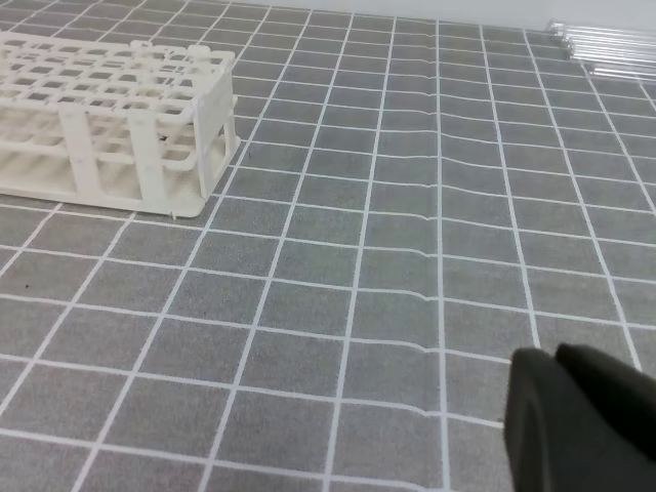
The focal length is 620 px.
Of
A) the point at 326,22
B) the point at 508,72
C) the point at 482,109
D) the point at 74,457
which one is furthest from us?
the point at 326,22

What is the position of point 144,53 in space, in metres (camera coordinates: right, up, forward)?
(-0.115, 0.139, 0.418)

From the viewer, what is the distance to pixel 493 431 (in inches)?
10.61

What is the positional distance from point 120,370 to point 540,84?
46.4 cm

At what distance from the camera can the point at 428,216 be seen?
1.305 ft

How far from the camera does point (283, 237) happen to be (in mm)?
374

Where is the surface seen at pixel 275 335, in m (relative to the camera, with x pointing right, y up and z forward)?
(-0.021, -0.036, 0.309)

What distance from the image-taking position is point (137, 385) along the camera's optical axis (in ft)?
0.922

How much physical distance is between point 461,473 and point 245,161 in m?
0.269

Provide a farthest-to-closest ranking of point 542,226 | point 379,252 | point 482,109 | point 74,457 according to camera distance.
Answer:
point 482,109
point 542,226
point 379,252
point 74,457

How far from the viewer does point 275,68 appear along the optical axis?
1.904 ft

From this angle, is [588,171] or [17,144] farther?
[588,171]

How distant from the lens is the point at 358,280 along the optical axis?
1.132 ft

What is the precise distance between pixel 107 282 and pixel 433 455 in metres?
0.191

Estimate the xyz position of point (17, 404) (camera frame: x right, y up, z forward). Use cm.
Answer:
(-12.9, -6.1, 27.1)

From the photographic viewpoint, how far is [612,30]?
0.677 meters

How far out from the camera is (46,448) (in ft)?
0.833

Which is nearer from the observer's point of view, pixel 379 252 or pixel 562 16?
pixel 379 252

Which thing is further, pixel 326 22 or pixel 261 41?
pixel 326 22

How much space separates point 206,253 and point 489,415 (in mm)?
177

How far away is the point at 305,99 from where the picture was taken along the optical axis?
1.737ft

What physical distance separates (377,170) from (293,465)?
246 mm

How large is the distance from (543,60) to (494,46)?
0.054 metres
